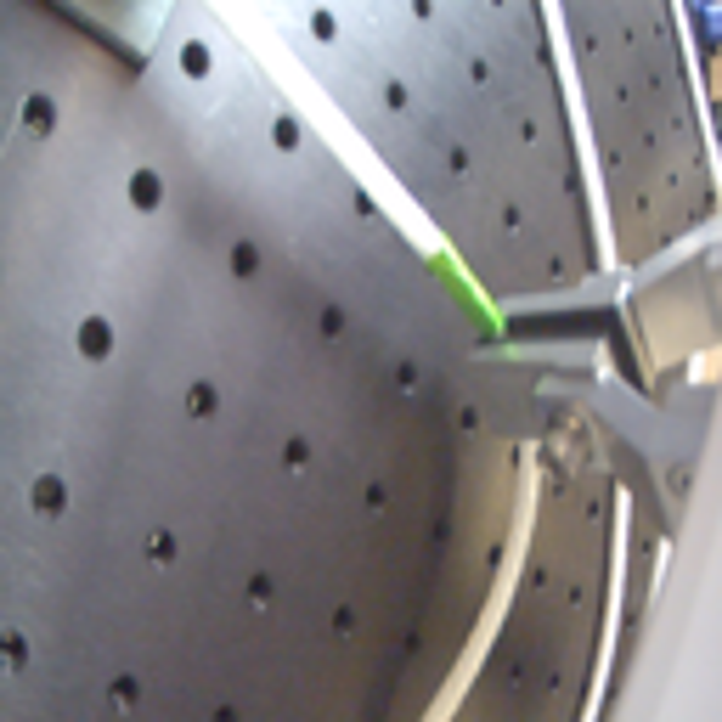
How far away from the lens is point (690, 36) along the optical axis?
0.260m

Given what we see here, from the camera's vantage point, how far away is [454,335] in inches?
6.45

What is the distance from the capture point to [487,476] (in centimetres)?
17.4

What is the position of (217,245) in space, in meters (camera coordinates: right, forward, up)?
(-0.032, 0.122, 0.019)

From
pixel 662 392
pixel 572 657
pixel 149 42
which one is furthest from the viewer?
pixel 662 392

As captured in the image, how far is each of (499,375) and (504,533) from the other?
67 mm

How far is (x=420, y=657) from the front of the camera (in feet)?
0.525

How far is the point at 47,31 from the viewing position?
0.323 feet

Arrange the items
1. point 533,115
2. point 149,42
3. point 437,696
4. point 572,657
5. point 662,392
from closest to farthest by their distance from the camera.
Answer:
point 149,42
point 437,696
point 533,115
point 572,657
point 662,392

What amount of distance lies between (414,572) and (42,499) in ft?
0.315

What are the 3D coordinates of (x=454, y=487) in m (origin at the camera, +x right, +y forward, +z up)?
(0.025, 0.165, -0.026)

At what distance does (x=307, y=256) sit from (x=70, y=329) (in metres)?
0.055

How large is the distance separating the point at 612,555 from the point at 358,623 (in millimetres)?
122

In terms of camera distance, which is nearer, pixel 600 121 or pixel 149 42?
pixel 149 42

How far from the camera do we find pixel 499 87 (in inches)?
6.86

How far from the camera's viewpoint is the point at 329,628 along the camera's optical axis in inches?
5.57

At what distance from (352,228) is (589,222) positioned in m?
0.105

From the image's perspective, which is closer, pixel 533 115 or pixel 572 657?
pixel 533 115

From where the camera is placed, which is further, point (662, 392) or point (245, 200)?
point (662, 392)

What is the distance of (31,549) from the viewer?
10.0cm

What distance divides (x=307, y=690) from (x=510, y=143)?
13.3 cm

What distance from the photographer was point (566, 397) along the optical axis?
0.105 meters

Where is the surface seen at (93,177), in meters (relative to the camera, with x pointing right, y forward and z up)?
(-0.054, 0.106, 0.028)
